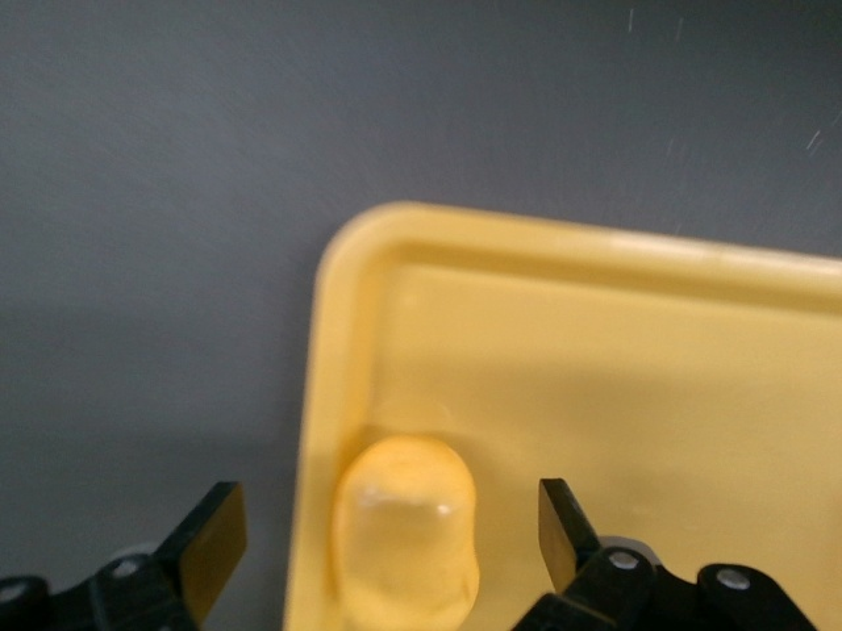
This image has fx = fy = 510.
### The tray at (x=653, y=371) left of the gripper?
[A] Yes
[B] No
[B] No

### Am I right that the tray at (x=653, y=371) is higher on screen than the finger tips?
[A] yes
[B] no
[A] yes

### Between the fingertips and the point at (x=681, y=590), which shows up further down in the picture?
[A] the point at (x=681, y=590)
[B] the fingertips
[A] the point at (x=681, y=590)

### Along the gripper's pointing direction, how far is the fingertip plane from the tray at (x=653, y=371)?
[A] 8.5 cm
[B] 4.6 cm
[A] 8.5 cm

